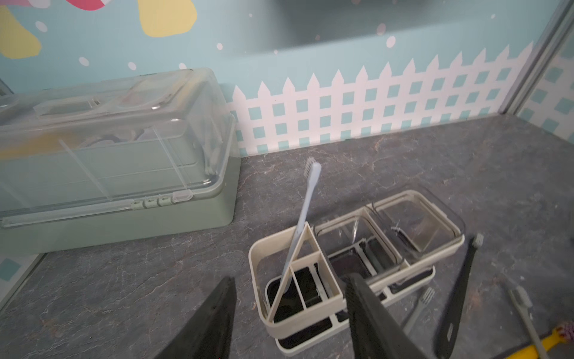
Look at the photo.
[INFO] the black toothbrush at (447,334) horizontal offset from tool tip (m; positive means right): +0.182
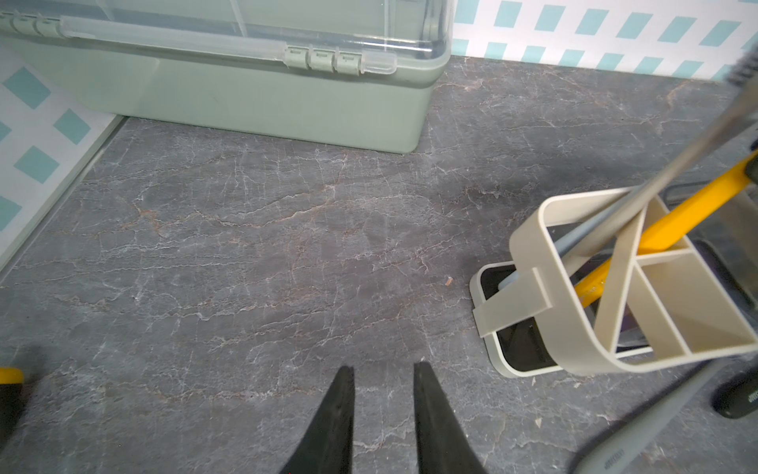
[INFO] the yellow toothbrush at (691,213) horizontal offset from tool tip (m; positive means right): +0.150
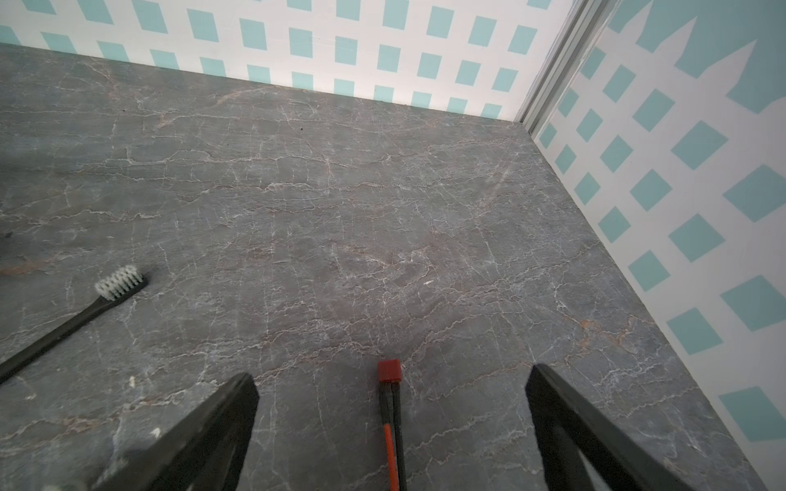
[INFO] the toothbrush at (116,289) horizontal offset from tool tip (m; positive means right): -0.164
